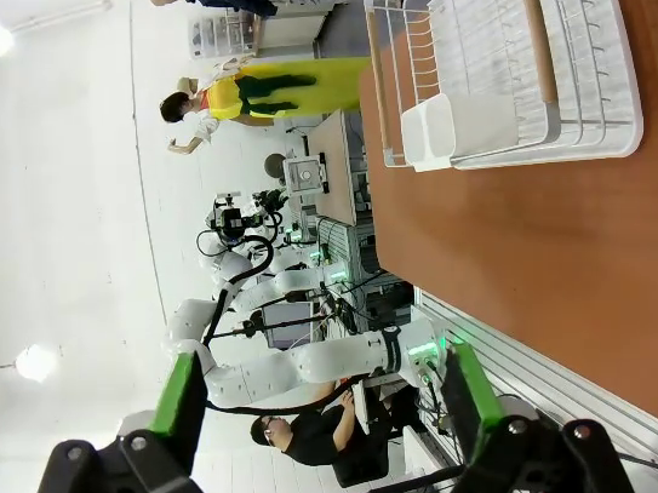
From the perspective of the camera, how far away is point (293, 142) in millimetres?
5580

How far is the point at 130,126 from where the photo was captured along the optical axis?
497.6cm

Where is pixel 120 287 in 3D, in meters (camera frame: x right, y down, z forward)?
(-2.561, 0.502, 4.991)

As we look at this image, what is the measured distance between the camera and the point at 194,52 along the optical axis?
561.7 centimetres

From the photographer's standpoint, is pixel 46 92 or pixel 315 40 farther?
pixel 315 40

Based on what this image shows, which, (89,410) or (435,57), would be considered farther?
(89,410)

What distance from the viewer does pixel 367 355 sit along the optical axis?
115.6 cm

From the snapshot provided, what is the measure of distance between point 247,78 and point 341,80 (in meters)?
0.69

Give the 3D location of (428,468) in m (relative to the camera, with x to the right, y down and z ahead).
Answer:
(0.319, 0.712, 1.270)

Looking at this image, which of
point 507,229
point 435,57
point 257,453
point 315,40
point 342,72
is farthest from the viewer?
point 315,40

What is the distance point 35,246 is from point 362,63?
173.47 inches

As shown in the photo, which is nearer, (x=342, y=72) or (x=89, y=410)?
(x=342, y=72)

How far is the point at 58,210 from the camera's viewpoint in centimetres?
473.0

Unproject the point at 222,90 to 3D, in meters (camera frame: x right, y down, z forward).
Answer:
(-0.777, -1.140, 3.015)

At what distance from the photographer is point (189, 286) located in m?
5.23

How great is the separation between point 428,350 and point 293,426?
1.98 meters

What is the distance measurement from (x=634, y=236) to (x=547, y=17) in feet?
0.93

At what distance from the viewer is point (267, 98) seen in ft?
10.09

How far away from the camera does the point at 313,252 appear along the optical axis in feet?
10.56

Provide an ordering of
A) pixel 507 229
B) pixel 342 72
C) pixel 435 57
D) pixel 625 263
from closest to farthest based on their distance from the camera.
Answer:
pixel 625 263 → pixel 507 229 → pixel 435 57 → pixel 342 72

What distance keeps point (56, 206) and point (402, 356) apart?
5.10m

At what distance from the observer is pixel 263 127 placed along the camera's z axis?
218.15 inches

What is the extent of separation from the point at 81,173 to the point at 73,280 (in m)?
1.32
